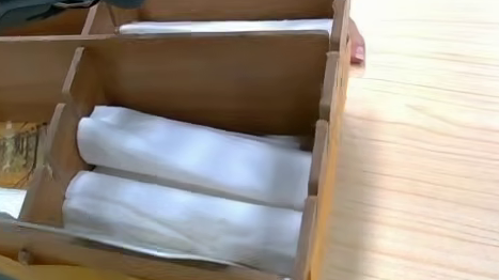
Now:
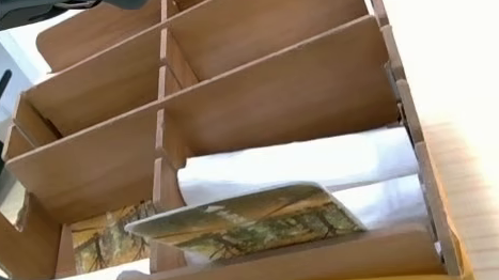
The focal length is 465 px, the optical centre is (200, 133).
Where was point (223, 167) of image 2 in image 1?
[127, 131]
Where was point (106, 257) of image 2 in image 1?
out of view
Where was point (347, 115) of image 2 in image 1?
[270, 117]
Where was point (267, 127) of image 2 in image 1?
[187, 100]
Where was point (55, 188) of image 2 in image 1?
out of view
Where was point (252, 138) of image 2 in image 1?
[169, 105]
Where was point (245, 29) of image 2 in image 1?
out of view
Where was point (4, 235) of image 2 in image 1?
out of view
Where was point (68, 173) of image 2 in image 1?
out of view
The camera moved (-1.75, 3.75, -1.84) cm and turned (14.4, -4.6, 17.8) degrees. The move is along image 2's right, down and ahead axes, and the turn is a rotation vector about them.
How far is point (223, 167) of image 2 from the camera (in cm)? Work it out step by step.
Same point in image 1: (127, 131)
Lens distortion: small
Without the rotation = (127, 131) rotated by (-14.4, 4.6, -17.8) degrees = (184, 265)
Parallax in y = 265 - 167 = 98 px
Pixels from centre = 265 - 133 = 132 px
Depth = (focal length * move down - pixels from centre * move ahead) / parallax = (465 * 3.75 - 132 * (-1.84)) / 98 = (1743.75 - (-242.88)) / 98 = 1986.63 / 98 = 20.3 cm
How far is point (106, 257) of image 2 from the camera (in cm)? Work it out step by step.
Same point in image 1: out of view, so can't triangulate
Estimated depth: about 24.3 cm
